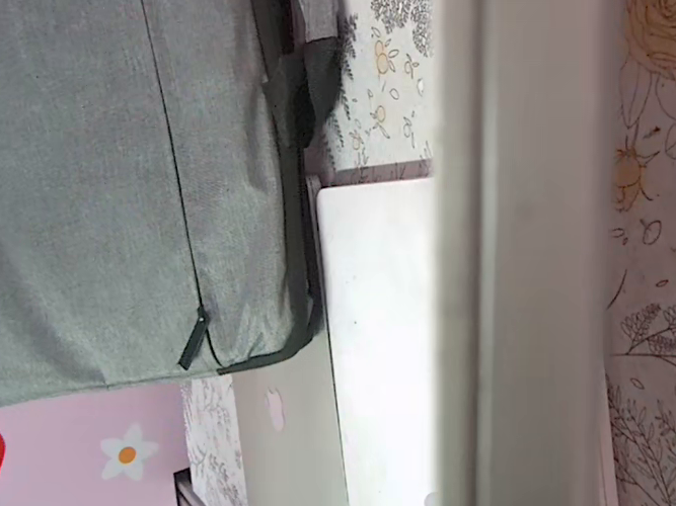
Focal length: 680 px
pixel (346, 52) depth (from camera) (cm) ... 38
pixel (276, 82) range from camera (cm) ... 38
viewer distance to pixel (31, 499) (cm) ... 89
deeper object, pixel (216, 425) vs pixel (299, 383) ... pixel (216, 425)
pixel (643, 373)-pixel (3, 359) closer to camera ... pixel (643, 373)
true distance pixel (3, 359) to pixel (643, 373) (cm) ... 41
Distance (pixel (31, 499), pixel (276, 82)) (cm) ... 67
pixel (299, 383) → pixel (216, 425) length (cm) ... 29
